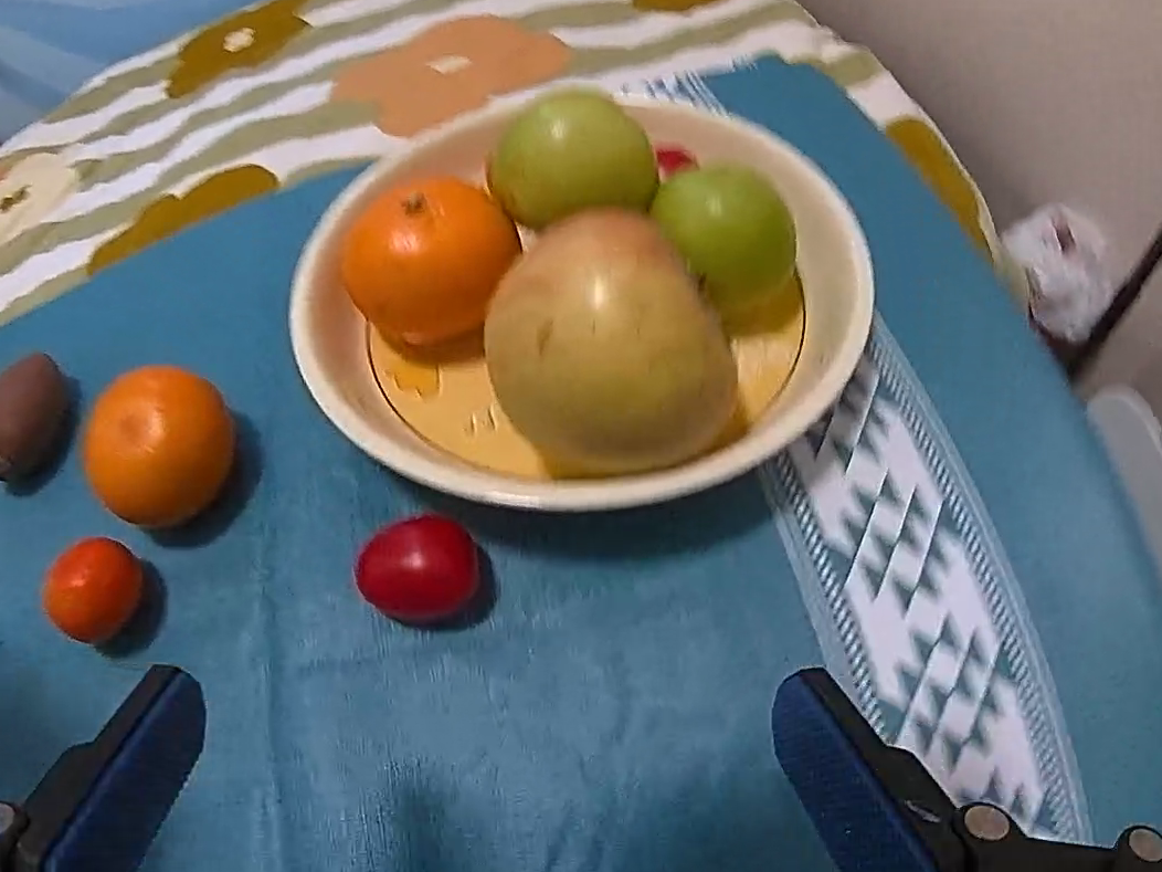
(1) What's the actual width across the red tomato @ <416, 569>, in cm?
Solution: 3.6 cm
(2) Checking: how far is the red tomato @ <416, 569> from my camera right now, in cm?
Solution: 18.1 cm
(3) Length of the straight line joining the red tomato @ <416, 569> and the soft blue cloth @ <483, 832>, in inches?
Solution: 2.9 in
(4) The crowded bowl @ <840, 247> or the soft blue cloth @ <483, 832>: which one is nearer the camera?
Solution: the soft blue cloth
